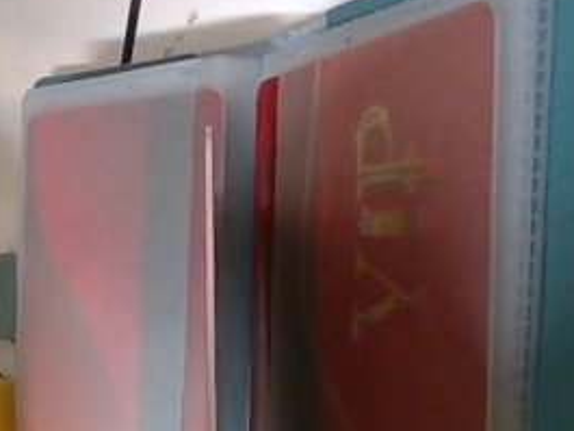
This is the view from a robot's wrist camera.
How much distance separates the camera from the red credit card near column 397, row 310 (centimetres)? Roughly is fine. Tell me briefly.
Somewhere near 12 cm.
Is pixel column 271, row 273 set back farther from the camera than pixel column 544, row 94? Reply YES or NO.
YES
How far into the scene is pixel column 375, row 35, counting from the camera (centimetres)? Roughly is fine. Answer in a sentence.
It's about 13 cm away.
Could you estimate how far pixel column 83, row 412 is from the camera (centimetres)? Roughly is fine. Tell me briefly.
Roughly 16 cm from the viewpoint.
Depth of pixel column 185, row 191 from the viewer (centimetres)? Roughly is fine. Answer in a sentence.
Pixel column 185, row 191 sits about 14 cm away.
